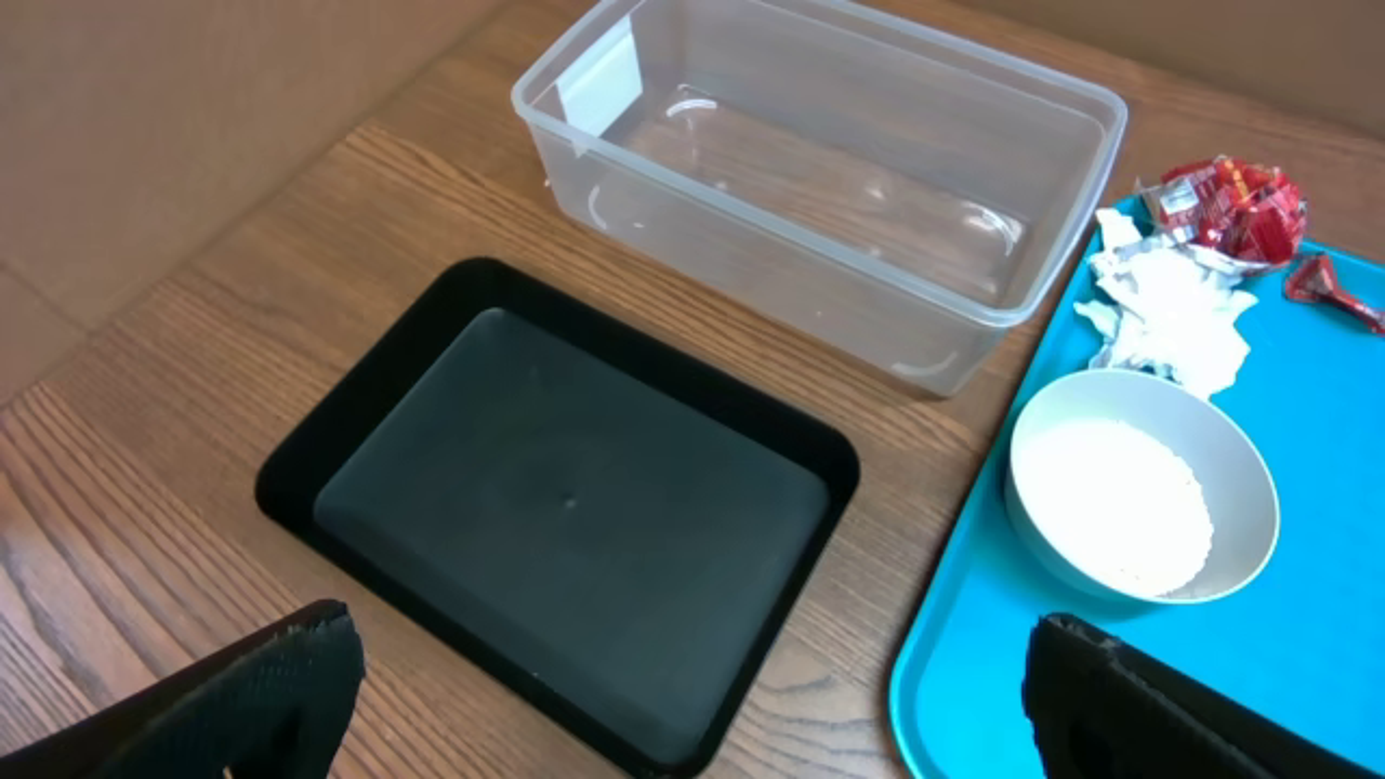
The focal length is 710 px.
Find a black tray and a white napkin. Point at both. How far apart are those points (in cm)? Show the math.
Black tray: pixel (578, 498), depth ≈ 39.0 cm
White napkin: pixel (1165, 327), depth ≈ 39.2 cm
Difference across the image ≈ 34.2 cm
Depth difference = 39.2 - 39.0 = 0.2 cm
Total distance = sqrt(difference across the image^2 + depth difference^2) = sqrt(34.2^2 + 0.2^2) = 34.2 cm
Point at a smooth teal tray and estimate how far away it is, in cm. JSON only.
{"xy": [1282, 645], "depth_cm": 33.8}
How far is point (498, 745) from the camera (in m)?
0.330
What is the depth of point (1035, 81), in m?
0.403
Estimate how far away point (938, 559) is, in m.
0.368
